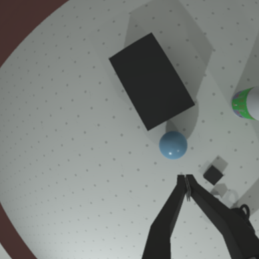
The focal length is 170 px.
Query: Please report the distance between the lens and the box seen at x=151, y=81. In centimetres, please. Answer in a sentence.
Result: The camera is 32.9 centimetres from the box seen at x=151, y=81.
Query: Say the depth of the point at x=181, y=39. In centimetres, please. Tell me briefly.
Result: Roughly 37.0 centimetres from the viewpoint.
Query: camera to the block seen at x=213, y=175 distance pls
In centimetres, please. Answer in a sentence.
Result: It's roughly 36.7 centimetres from the lens.
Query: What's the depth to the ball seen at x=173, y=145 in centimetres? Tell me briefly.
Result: Depth: 34.3 centimetres.
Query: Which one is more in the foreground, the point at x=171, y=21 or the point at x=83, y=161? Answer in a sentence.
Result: That's the point at x=171, y=21.
